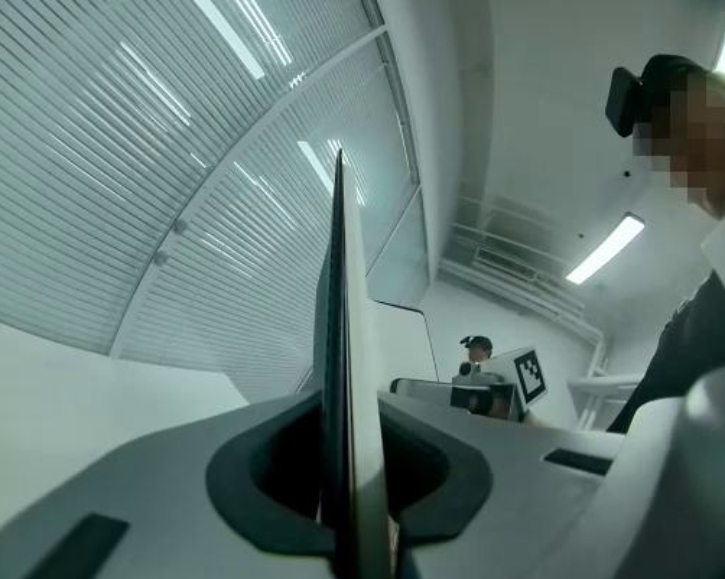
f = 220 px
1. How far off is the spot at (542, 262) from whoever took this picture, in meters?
3.310 meters
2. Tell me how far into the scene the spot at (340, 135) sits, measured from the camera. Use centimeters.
93.9 centimeters
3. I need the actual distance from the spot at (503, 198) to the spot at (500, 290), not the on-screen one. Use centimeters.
168.0 centimeters
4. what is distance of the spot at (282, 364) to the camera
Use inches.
51.2 inches
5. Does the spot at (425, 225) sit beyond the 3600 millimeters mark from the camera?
No
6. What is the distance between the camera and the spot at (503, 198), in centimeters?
291.7 centimeters
